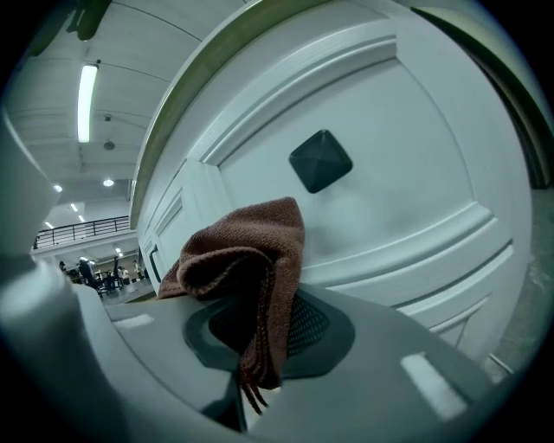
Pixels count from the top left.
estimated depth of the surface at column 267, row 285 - 77 millimeters
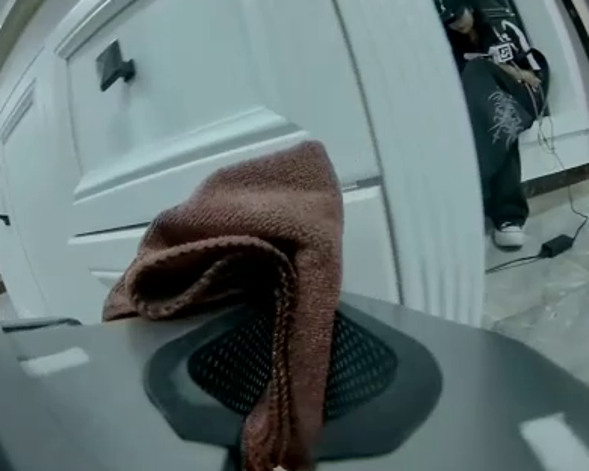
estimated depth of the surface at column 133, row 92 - 126 millimeters
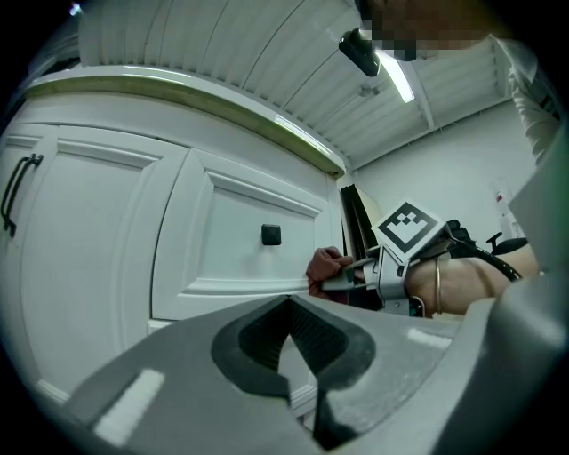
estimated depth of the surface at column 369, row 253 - 145 millimeters
